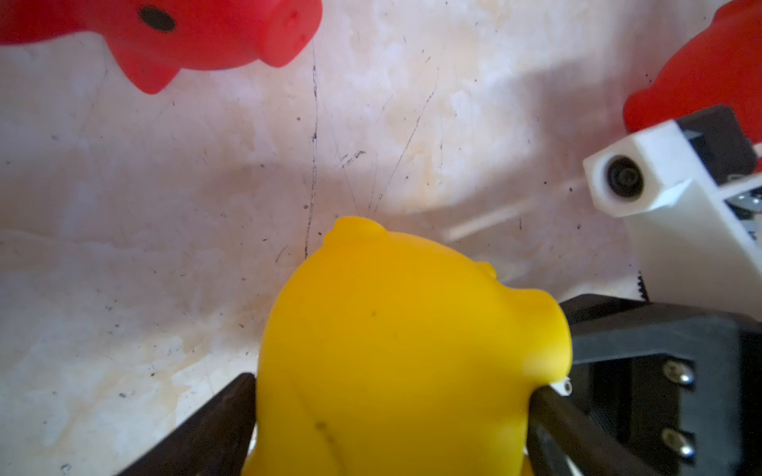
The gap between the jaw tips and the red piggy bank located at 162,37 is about 5 inches.
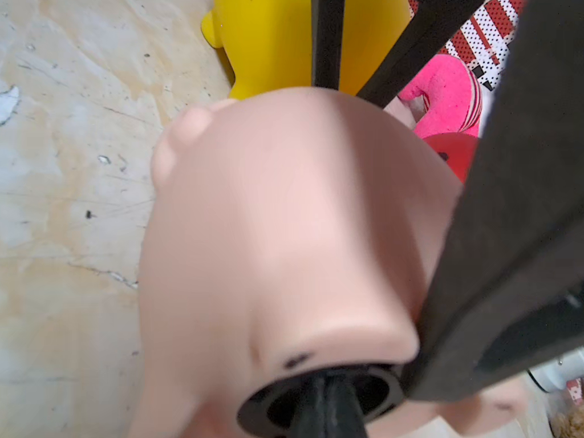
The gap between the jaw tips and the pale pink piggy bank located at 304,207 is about 2 inches.
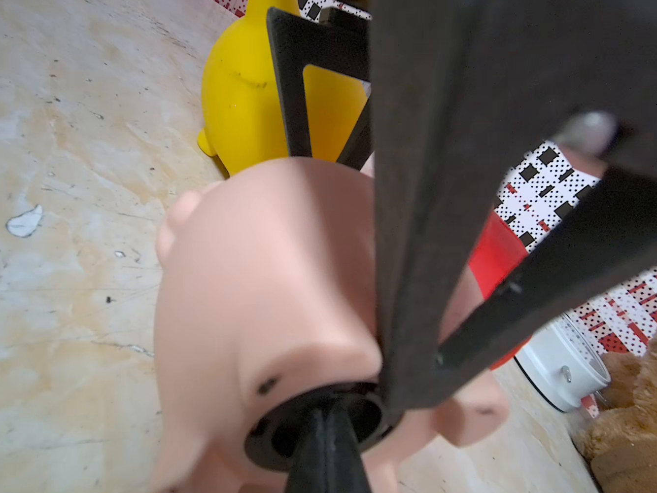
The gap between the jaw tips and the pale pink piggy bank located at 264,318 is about 2 inches.
